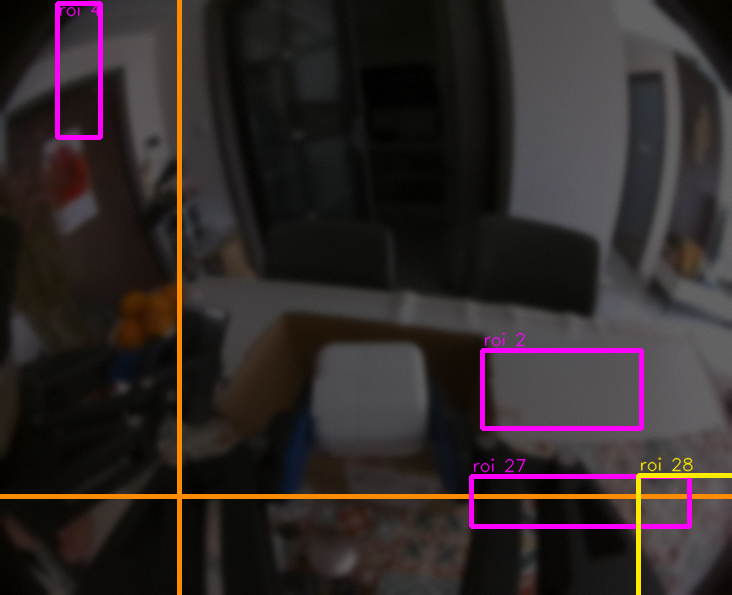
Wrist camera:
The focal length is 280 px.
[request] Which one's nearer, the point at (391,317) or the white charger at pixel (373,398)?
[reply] Comparing the point at (391,317) with the white charger at pixel (373,398), the nearer to the camera is the white charger at pixel (373,398).
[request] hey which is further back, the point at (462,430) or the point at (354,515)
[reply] Ranking the point at (462,430) and the point at (354,515) by depth, the farther comes out as the point at (354,515).
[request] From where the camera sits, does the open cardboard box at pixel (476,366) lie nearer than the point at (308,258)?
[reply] yes
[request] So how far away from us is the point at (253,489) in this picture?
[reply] In camera coordinates, the point at (253,489) has a depth of 0.054 m.
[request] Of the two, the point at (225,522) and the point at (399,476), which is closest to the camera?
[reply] Of the point at (225,522) and the point at (399,476), nearest the camera position is the point at (225,522).
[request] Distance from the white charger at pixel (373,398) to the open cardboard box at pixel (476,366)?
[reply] The real-world distance between the open cardboard box at pixel (476,366) and the white charger at pixel (373,398) is approximately 0.220 m.
